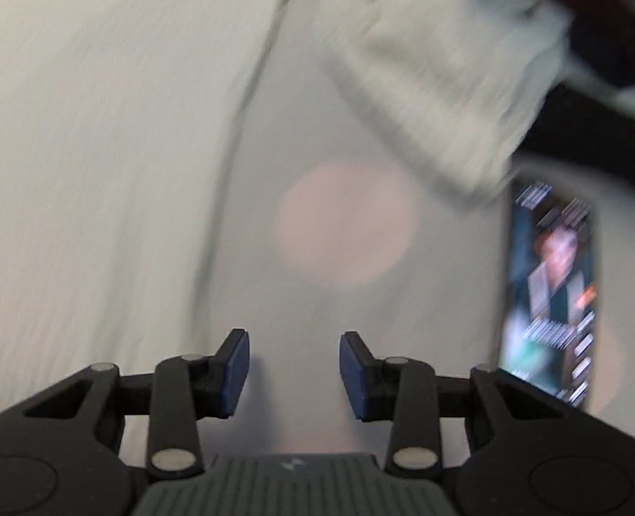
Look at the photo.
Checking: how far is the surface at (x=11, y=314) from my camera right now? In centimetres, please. roughly 15.7 centimetres
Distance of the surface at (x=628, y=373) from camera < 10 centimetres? no
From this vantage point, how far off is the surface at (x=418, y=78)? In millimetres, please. roughly 229 millimetres
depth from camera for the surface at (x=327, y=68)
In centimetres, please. roughly 22.5 centimetres
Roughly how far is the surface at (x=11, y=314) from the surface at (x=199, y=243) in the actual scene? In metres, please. roughly 0.102 metres
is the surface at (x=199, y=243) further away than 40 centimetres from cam no
